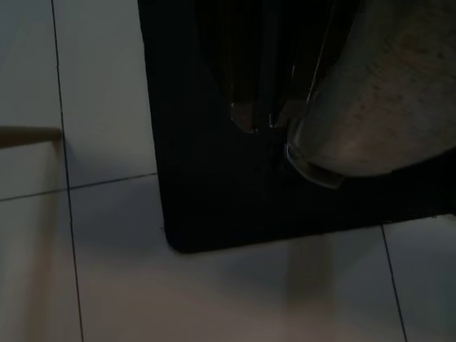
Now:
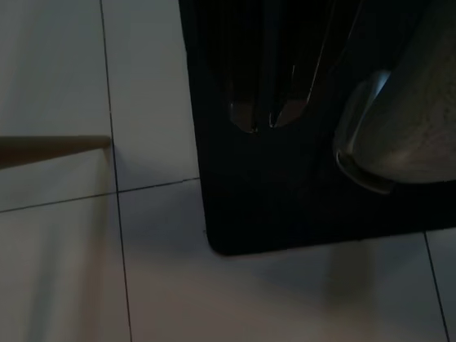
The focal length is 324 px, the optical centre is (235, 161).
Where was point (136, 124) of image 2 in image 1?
[89, 116]
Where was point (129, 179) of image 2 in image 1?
[80, 174]
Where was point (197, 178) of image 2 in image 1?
[154, 173]
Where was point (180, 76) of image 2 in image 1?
[137, 66]
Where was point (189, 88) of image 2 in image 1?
[146, 79]
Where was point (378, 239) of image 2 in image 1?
[338, 233]
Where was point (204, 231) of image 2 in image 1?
[161, 228]
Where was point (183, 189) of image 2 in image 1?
[139, 185]
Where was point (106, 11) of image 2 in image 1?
out of view
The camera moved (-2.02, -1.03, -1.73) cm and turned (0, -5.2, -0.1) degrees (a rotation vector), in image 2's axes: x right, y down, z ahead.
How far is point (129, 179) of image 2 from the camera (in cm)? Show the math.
In image 1: (80, 174)
Lens distortion: small
Corrected for the turn = (80, 174) rotated by (0, 5.2, 0.1) degrees = (115, 173)
Disparity in x = 115 − 129 = -14 px
Pixels from centre = 115 − 235 = -120 px
Depth = (focal length × move right − pixels from centre × move ahead) / disparity = (324 × (-2.02) − (-120) × (-1.73)) / (-14) = (-654.48 − 207.6) / (-14) = -862.08 / (-14) = 61.6 cm
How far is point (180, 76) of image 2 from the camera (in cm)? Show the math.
In image 1: (137, 66)
Lens distortion: small
Corrected for the turn = (137, 66) rotated by (0, 5.2, 0.1) degrees = (168, 68)
Disparity in x = 168 − 180 = -12 px
Pixels from centre = 168 − 235 = -67 px
Depth = (focal length × move right − pixels from centre × move ahead) / disparity = (324 × (-2.02) − (-67) × (-1.73)) / (-12) = (-654.48 − 115.91) / (-12) = -770.39 / (-12) = 64.2 cm
